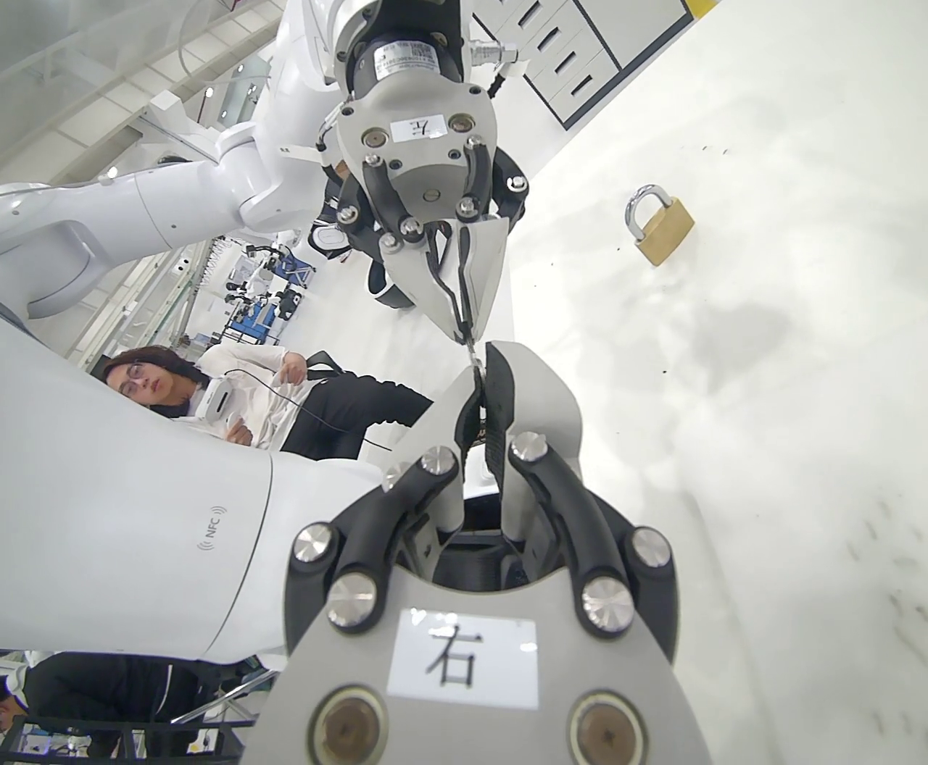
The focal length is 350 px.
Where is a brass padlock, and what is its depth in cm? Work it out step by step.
Pixel: (662, 235)
Edge pixels: (636, 241), (678, 198)
Span in pixels = √((678 - 636)² + (241 - 198)²) = 60 px
True span ≈ 4.3 cm
Distance = focal length · true span / span in pixels = 350 · 4.3 / 60 = 25.1 cm
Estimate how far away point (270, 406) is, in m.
1.28
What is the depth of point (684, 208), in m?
0.26
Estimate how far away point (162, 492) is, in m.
0.29
